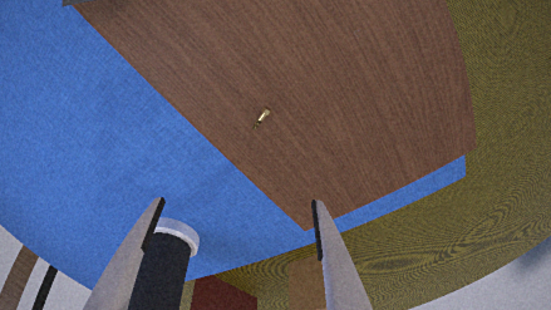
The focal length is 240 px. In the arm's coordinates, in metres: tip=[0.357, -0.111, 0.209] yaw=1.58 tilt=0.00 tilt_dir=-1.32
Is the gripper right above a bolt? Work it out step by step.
Bolt: at (261, 117)
Going straight down, the gripper lands at: (251, 113)
Error right in the image ≈ 0.010 m
Error up in the image ≈ -0.002 m
Image right, in the arm's axes = (cos(yaw), sin(yaw)) = (cos(1.58), sin(1.58)) = (-0.009, 1.000)
Image up, in the arm's axes = (-sin(yaw), cos(yaw)) = (-1.000, -0.009)
Move = error right · image right + error up · image up = 0.010 · (-0.009, 1.000) + (-0.002) · (-1.000, -0.009) = (0.002, 0.010) m
New position = tip + move = (0.357, -0.111) + (0.002, 0.010) = (0.359, -0.101) m
Length of the move = √(0.002² + 0.010²) = 0.010 m
Lined up (within 0.02 m)? 0.010 < 0.02, so yes
